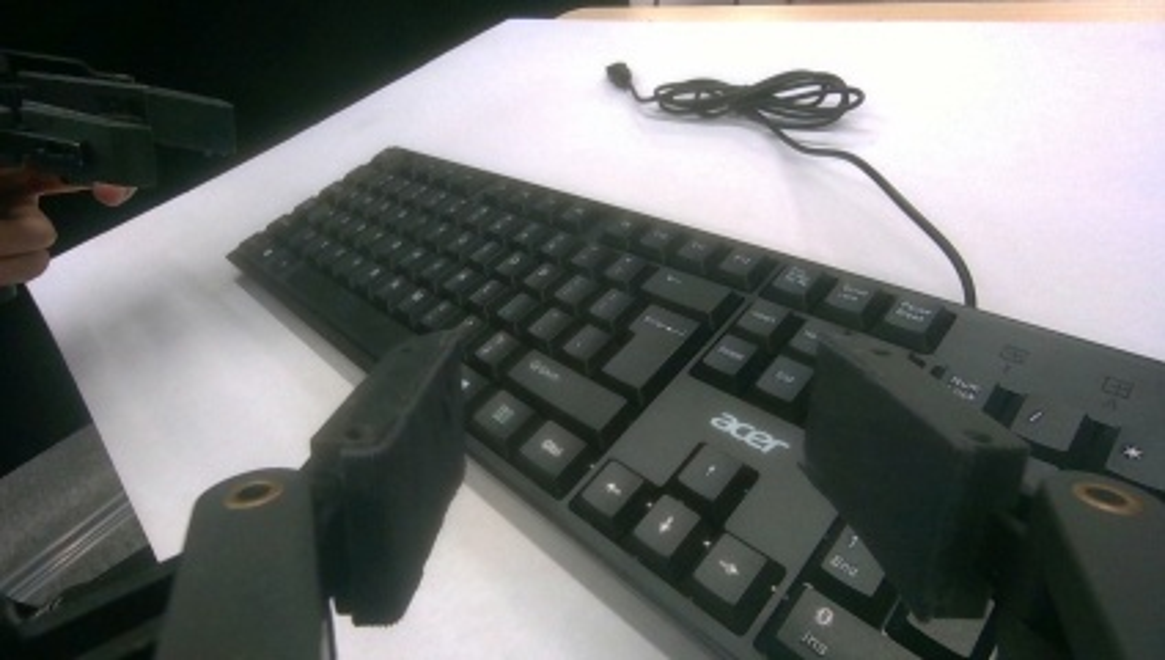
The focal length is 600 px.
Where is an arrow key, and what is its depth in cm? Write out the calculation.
Location: (674, 512)
Opposite edges: (645, 561), (692, 514)
Apparent size = sqrt((692 - 645)^2 + (561 - 514)^2) = 66 px
True size: about 1.7 cm
Distance from the camera = focal length * true size / apparent size = 600 * 1.7 / 66 = 15.5 cm
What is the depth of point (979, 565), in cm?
6.8
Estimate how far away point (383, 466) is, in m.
0.068
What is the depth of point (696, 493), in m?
0.157
